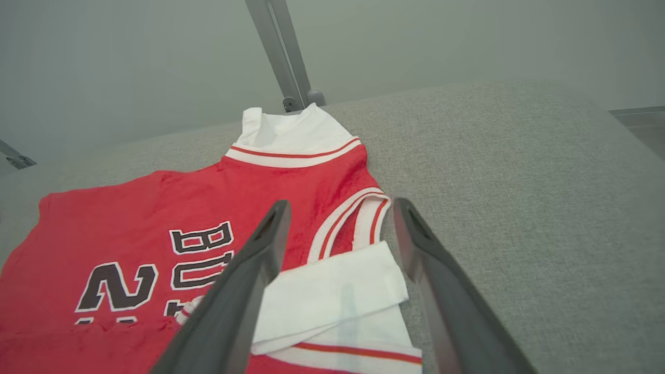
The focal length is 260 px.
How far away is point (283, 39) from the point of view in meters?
0.554

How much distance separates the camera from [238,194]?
25.7 cm

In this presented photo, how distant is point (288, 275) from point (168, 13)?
610 mm

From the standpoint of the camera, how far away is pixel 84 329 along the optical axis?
202mm

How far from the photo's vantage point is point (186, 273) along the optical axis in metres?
0.218

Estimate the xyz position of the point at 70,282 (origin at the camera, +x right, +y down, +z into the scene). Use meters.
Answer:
(-0.256, 0.095, 0.238)

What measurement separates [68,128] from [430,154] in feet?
3.324

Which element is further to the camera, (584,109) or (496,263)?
(584,109)

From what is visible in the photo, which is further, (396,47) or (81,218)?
(396,47)

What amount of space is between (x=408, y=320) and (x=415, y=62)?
56.9 cm

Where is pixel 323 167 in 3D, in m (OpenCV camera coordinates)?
(-0.008, -0.018, 0.258)

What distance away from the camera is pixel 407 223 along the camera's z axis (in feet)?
0.301

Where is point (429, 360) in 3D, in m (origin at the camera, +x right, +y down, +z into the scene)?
(0.060, 0.108, 0.155)

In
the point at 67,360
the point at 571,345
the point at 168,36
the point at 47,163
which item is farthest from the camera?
the point at 168,36

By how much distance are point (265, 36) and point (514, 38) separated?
20.77 inches

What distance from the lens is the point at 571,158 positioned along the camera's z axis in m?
0.231

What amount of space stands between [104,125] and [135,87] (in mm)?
203

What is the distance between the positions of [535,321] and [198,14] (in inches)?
27.17

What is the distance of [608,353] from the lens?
0.141m

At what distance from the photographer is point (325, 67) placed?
59.9 centimetres

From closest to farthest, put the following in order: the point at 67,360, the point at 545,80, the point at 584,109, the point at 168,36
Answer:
1. the point at 67,360
2. the point at 584,109
3. the point at 545,80
4. the point at 168,36

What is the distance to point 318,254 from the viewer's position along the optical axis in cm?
19.6

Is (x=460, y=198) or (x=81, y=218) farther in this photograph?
(x=81, y=218)
